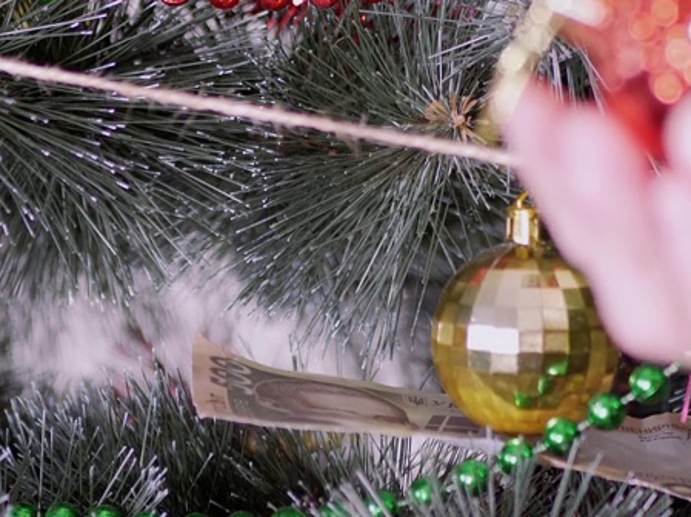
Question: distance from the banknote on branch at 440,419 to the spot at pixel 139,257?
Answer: The distance is about 12.1 cm.

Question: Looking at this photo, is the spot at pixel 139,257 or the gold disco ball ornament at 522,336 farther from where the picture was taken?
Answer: I'd go with the spot at pixel 139,257.

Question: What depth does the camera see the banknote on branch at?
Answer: Somewhere near 52.6 cm.

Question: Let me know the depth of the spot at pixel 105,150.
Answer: The camera is 57.1 cm from the spot at pixel 105,150.

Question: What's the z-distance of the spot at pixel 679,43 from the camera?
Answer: I'd estimate 34.1 cm.

